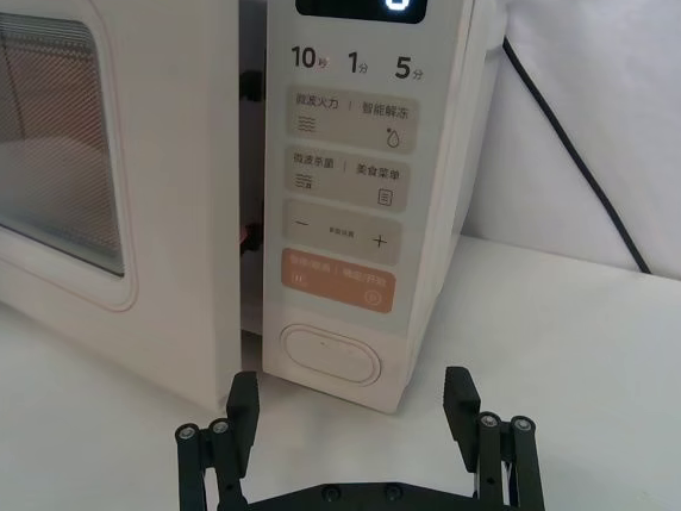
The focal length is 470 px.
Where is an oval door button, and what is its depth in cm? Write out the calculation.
Pixel: (330, 357)
Opposite edges: (281, 338), (378, 369)
Size in pixels = sqrt((378 - 281)^2 + (369 - 338)^2) = 102 px
True size: about 5.6 cm
Distance from the camera = focal length * true size / size in pixels = 470 * 5.6 / 102 = 25.8 cm
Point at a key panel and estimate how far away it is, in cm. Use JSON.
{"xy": [344, 178], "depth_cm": 20.9}
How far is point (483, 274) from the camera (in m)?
0.438
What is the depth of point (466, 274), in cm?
43.6
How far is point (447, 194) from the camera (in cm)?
22.9
